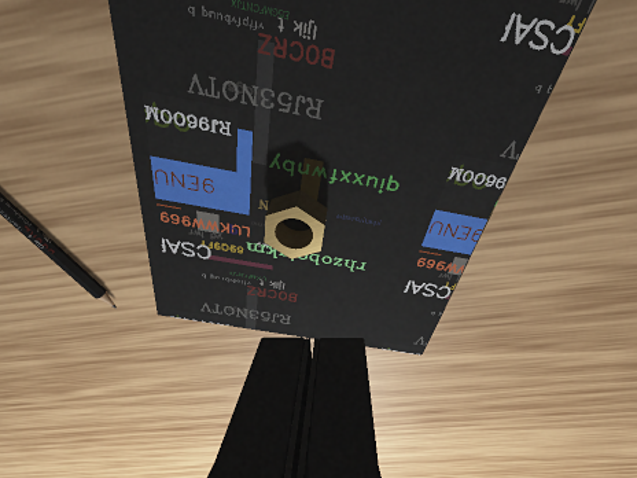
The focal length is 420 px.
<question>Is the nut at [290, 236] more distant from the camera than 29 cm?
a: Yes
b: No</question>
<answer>b: No</answer>
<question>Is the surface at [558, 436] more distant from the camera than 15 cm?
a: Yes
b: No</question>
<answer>a: Yes</answer>
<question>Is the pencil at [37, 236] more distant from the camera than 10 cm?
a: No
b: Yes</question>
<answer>b: Yes</answer>
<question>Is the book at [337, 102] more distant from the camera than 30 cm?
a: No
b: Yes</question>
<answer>a: No</answer>
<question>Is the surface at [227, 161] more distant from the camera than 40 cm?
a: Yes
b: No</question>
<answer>b: No</answer>
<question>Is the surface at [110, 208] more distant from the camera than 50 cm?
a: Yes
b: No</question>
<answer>b: No</answer>
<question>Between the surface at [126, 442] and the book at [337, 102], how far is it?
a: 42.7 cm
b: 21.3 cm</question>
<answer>a: 42.7 cm</answer>
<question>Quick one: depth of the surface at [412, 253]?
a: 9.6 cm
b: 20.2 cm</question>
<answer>b: 20.2 cm</answer>
